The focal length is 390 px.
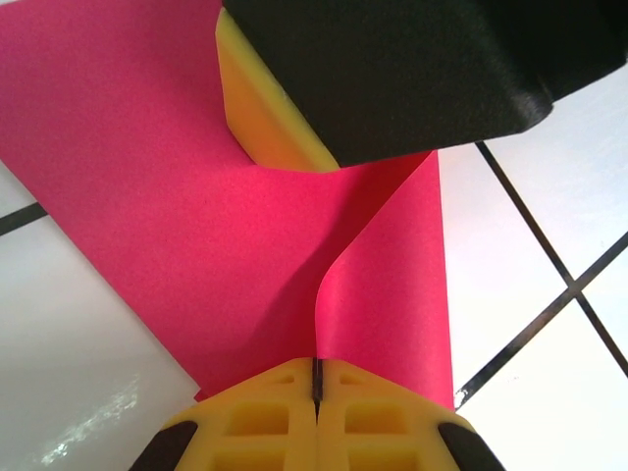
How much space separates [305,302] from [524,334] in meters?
0.072

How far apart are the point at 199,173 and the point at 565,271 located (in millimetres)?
123

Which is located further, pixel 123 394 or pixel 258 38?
pixel 123 394

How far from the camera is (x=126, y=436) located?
0.283ft

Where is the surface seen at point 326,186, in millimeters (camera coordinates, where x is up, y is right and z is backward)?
(15, 4, -111)

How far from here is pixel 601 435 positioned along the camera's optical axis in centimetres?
12.1

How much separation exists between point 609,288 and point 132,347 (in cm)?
15.4

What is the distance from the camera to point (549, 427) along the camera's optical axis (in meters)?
0.117

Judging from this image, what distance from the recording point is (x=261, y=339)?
9.7 cm

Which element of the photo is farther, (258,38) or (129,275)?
(129,275)

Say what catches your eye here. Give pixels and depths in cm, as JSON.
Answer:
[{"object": "paper", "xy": [388, 285], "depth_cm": 10.8}]

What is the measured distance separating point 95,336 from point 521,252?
0.416 feet

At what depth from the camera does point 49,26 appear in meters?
0.099

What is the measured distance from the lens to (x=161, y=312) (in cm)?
9.3

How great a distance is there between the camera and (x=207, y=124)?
0.106 m

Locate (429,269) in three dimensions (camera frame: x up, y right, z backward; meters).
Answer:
(-0.009, 0.034, -0.112)

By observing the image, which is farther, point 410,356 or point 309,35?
point 410,356

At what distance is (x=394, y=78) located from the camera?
61 millimetres
